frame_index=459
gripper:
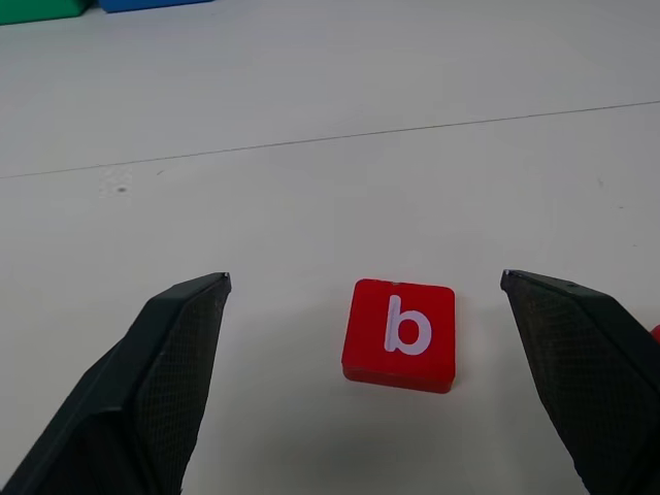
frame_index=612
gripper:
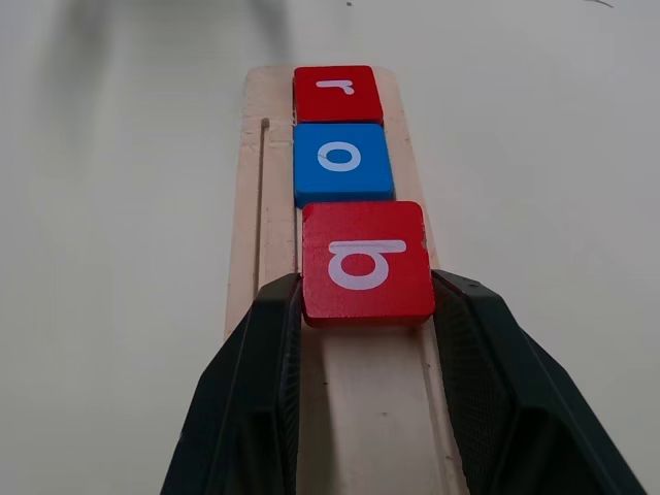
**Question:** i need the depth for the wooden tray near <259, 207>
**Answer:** 134 mm.

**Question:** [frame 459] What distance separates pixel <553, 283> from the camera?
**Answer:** 85 mm.

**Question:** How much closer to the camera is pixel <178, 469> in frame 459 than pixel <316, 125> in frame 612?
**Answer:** 73 mm.

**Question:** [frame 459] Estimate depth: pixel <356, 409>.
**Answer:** 118 mm.

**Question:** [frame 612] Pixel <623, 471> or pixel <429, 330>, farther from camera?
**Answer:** Pixel <429, 330>.

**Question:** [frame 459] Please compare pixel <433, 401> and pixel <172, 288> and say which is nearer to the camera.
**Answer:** Pixel <172, 288>.

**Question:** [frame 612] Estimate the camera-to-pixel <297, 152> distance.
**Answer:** 137 mm.

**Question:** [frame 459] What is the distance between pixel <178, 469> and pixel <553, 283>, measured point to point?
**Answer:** 80 mm.

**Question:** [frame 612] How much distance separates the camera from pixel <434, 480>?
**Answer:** 90 mm.

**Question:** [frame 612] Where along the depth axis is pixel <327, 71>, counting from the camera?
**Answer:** 158 mm.

